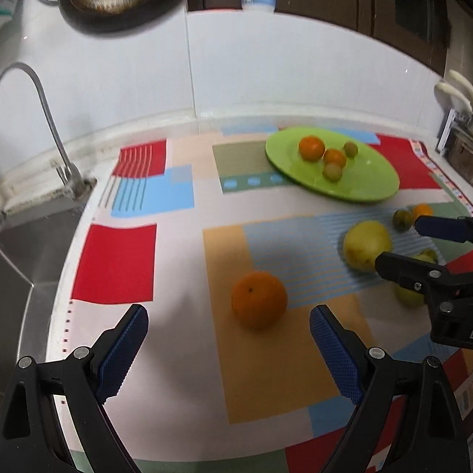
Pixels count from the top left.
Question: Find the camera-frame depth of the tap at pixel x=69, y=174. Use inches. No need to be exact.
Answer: It's roughly 11 in from the lens.

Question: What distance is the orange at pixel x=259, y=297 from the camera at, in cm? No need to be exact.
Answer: About 15 cm from the camera.

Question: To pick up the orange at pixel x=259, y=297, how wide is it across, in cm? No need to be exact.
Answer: 4 cm

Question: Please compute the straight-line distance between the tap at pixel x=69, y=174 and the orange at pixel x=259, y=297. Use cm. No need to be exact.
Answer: Roughly 35 cm in a straight line.

